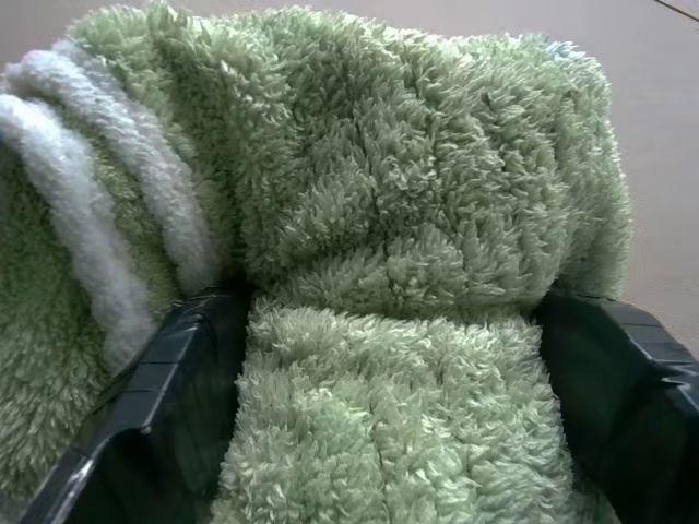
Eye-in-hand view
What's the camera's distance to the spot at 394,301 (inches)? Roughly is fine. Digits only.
3
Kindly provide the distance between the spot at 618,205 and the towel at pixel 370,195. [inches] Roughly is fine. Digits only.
2
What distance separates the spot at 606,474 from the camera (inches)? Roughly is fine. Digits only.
3
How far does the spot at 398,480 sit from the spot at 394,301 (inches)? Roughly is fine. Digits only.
1
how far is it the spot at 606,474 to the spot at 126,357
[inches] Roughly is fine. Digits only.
3
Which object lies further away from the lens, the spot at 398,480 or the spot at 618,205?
spot at 618,205
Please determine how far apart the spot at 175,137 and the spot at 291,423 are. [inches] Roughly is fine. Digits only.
2
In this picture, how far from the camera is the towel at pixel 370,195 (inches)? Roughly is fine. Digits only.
3
